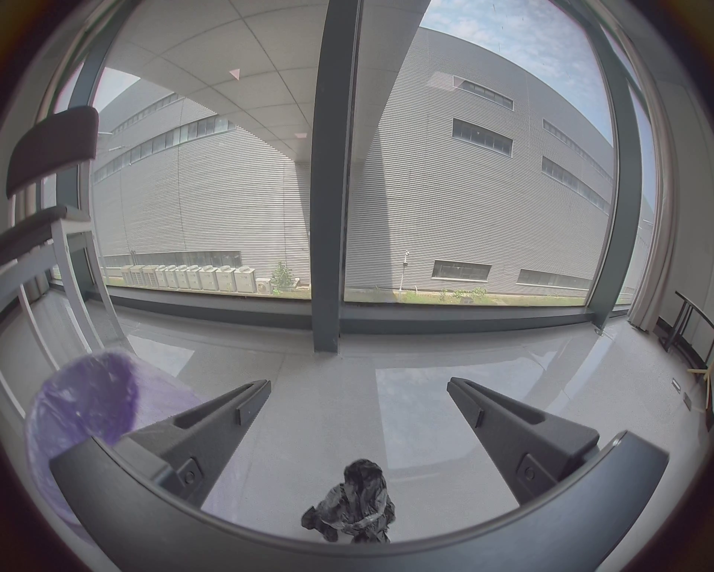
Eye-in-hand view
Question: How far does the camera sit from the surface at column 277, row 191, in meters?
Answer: 0.487 m

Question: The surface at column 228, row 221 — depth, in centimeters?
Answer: 51.3 cm

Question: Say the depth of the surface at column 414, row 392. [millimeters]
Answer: 399 mm

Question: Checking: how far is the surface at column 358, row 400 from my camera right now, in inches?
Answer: 14.9 in

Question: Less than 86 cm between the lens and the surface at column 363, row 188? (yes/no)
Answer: yes

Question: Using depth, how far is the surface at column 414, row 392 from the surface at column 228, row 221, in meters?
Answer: 0.702 m

